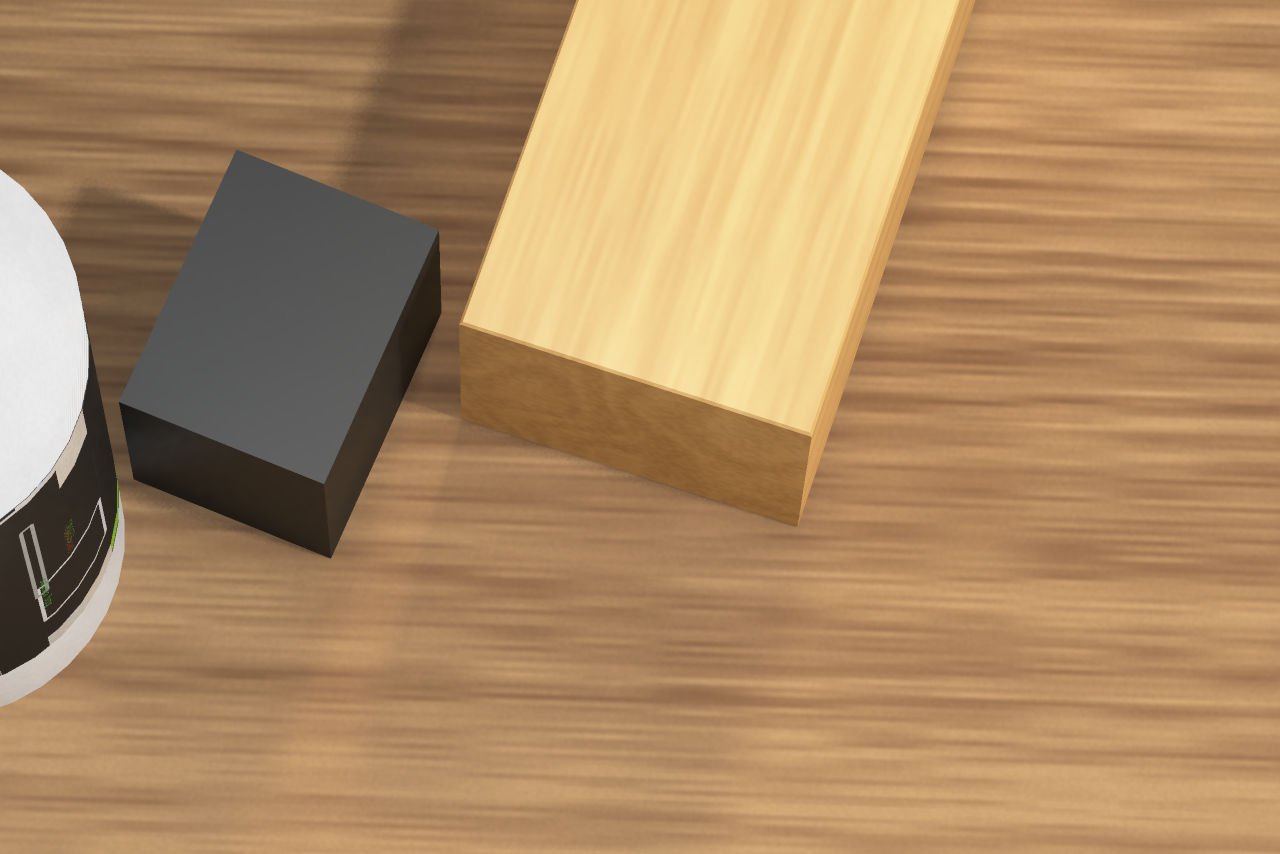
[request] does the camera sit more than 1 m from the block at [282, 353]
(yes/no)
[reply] No
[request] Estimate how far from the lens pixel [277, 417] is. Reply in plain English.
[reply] Pixel [277, 417] sits about 0.831 m away.
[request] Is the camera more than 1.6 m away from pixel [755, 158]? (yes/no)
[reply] No
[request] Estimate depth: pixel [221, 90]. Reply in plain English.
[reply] 0.885 m or so.
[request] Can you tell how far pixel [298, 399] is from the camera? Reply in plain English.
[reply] It's about 0.832 m away.
